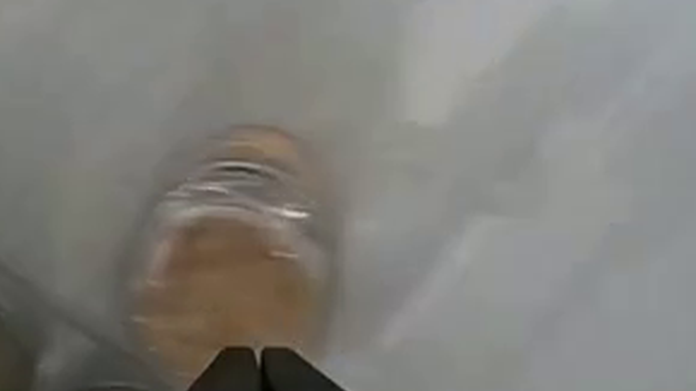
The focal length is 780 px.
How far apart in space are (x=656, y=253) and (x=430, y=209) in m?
0.050

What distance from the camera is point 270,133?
0.574ft

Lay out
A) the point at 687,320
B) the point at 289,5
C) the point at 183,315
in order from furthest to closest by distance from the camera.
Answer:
the point at 687,320, the point at 289,5, the point at 183,315

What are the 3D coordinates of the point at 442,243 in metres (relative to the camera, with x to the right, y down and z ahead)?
(0.020, 0.011, 0.183)

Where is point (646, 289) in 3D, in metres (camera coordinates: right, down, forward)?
(0.065, 0.021, 0.188)

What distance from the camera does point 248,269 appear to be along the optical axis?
0.447ft

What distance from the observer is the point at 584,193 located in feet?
0.598

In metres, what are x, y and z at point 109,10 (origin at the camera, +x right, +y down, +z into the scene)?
(-0.052, -0.041, 0.167)

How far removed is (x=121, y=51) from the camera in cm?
16.9

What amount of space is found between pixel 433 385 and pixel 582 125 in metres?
0.068

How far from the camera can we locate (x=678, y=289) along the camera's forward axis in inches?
7.42

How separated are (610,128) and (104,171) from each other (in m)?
0.111

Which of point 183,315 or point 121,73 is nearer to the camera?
point 183,315

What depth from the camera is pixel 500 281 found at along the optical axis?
0.186 metres

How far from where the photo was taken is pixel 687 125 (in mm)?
180

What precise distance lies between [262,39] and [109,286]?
69 mm

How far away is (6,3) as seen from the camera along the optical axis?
16.5cm

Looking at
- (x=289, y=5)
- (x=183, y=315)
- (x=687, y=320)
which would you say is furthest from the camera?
(x=687, y=320)

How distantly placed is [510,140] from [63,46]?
3.94 inches

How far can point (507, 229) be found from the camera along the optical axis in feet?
0.601

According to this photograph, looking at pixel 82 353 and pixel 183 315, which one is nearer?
pixel 183 315

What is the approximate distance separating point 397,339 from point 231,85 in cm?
7.1

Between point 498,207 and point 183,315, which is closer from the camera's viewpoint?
point 183,315
